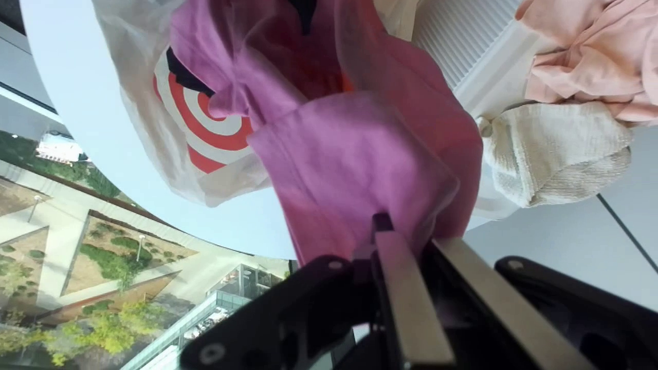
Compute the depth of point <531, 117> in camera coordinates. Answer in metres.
Looks like 0.451 m.

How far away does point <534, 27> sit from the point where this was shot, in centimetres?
Estimated at 35.8 cm.

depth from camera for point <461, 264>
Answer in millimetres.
Looks like 120 mm.

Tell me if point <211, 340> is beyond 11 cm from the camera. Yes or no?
no

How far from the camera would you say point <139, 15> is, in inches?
It's about 12.5 in away.

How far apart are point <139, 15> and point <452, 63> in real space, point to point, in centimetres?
It comes to 31.4 cm.

